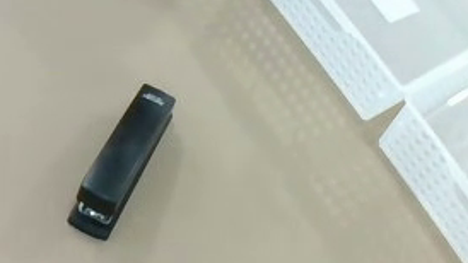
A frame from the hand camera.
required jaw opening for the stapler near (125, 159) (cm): 3.2
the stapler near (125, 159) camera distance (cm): 42.1
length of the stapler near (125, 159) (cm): 11.9
